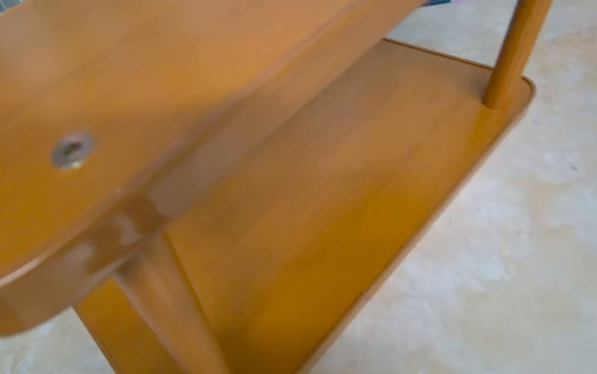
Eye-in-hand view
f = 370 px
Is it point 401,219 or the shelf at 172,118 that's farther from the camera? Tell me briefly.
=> I'd go with point 401,219.
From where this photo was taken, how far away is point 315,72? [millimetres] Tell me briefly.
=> About 84 millimetres from the camera.
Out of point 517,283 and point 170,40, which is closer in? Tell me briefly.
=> Point 170,40 is nearer.
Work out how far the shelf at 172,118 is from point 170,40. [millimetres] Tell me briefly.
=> Just about 29 millimetres.
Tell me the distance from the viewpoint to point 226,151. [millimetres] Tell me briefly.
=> Approximately 71 millimetres.
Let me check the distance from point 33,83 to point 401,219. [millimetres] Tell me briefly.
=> About 189 millimetres.
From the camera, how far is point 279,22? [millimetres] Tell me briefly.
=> It's 87 millimetres away.
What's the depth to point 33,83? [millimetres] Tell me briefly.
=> Looks like 81 millimetres.
